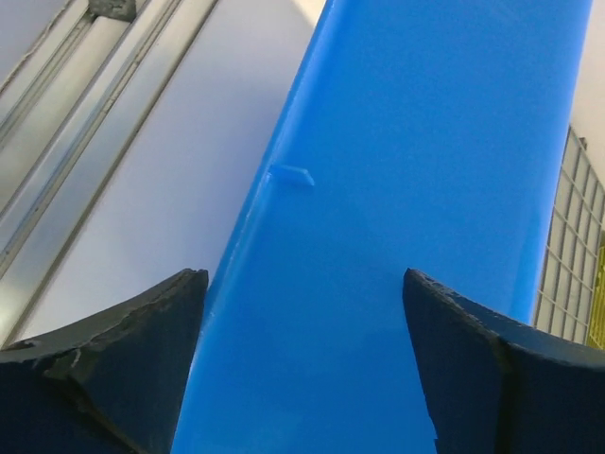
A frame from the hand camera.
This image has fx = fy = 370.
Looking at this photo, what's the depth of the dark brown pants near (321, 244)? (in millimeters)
Dark brown pants not found
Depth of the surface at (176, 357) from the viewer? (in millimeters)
Around 117 mm
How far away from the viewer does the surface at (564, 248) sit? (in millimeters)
Around 476 mm
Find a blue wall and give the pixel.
(425, 142)
